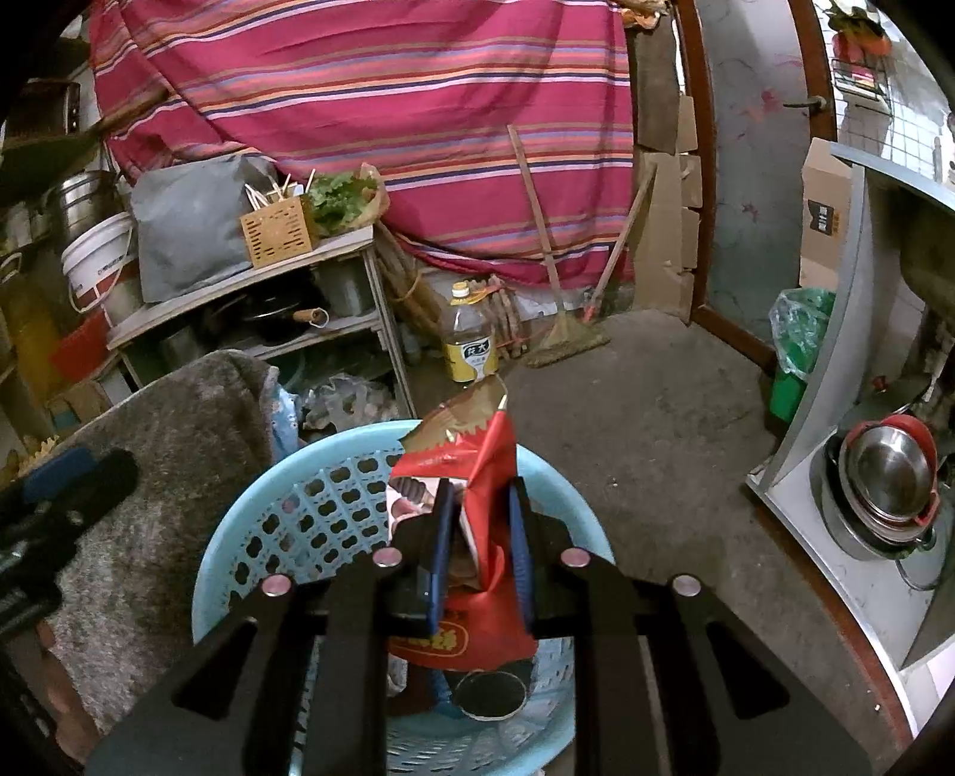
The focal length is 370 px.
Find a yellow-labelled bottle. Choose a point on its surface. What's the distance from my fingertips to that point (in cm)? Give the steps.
Where the fingertips would meet: pixel (482, 493), depth ≈ 12.9 cm
Yellow-labelled bottle: pixel (469, 343), depth ≈ 104.0 cm
Ahead = object depth − fingertip depth = 104.0 − 12.9 = 91.1 cm
Right of the fingertips ≈ -2.9 cm
Down from the fingertips ≈ -17.5 cm
Straight-line distance = √(ahead² + right² + down²) = √(91.1² + (-2.9)² + (-17.5)²) = 92.8 cm
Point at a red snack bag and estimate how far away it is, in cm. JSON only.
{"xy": [465, 443], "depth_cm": 12.1}
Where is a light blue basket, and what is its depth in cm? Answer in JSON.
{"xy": [313, 510], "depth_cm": 25.9}
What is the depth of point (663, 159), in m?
1.09
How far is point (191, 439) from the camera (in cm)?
28.8
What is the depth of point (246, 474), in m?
0.29
